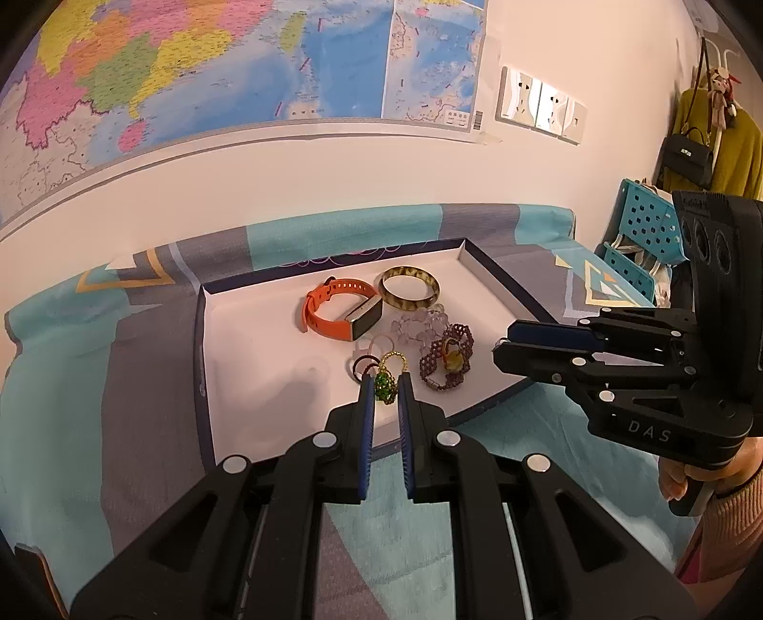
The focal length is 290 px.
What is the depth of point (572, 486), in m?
0.053
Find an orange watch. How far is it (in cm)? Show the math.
Location: (364, 315)
Edge pixels: (303, 303), (381, 314)
Span in pixels = √((381 - 303)² + (314 - 303)²) = 79 px
Actual span ≈ 6.8 cm
Depth = focal length · actual span / span in pixels = 290 · 6.8 / 79 = 25.0 cm
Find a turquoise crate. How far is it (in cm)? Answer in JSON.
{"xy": [618, 261], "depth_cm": 66.8}
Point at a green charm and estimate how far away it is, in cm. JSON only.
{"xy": [385, 388], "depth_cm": 19.8}
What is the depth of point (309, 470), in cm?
6.6
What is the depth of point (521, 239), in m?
0.483
